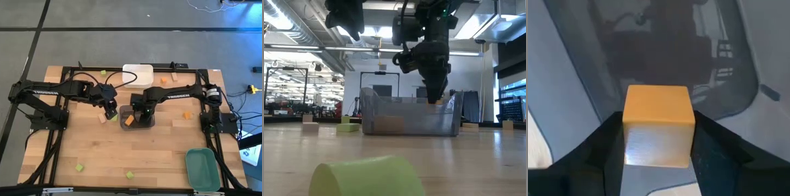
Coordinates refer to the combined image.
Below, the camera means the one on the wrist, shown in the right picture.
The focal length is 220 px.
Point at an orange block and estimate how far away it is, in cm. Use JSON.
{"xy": [659, 124], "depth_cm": 9.1}
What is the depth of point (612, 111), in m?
0.173
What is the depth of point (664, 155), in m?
0.097
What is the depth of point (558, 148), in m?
0.194
